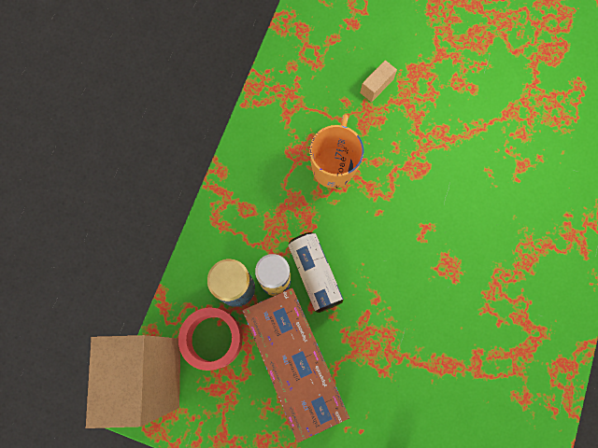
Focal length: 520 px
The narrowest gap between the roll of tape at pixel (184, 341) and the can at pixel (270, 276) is 2.8in.
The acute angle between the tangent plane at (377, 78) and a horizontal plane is 1 deg.
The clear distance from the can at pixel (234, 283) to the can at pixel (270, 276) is 0.4in.
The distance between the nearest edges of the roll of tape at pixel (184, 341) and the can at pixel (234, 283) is 0.5in.
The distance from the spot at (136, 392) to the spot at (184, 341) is 7.5in.
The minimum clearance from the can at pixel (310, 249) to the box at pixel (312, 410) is 0.8in.
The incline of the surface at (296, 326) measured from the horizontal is 0 deg.
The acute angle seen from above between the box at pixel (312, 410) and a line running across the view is 66 deg.
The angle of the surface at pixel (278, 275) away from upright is 89 deg.
